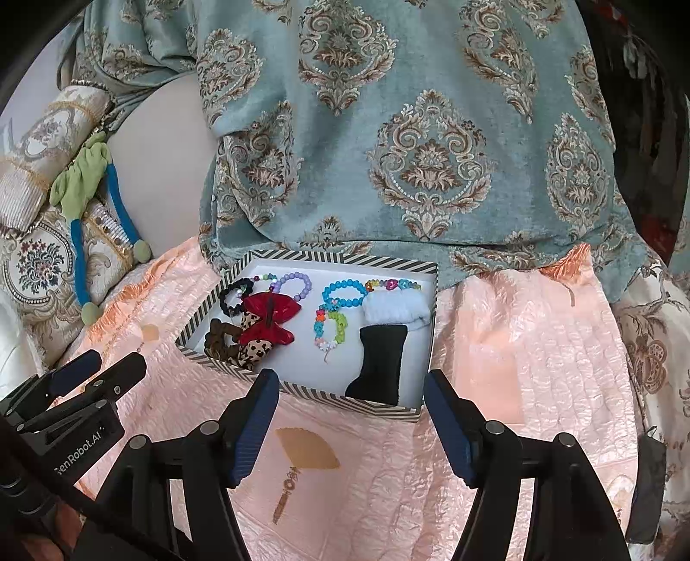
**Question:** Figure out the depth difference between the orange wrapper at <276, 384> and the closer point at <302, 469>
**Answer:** orange wrapper not visible

**Question:** Give a pixel on the striped box, and its distance along the optical axis in cm.
**Answer:** <302, 391>, 25.8 centimetres

**Question:** Where in the image can you see a brown scrunchie?
**Answer:** <220, 339>

